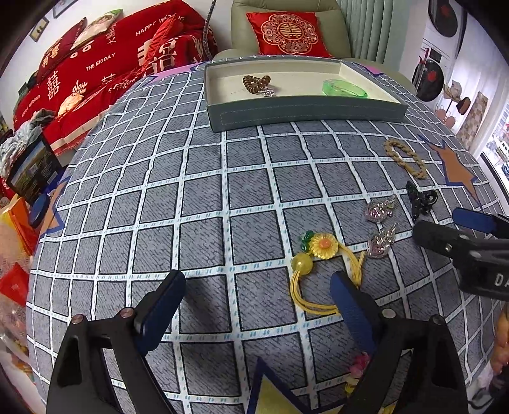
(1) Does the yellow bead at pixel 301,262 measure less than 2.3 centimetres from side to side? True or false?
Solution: true
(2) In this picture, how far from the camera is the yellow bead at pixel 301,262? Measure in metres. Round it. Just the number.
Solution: 0.11
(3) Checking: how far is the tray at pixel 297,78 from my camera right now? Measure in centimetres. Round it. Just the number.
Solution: 28
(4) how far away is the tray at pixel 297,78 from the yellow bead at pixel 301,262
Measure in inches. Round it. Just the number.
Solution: 13
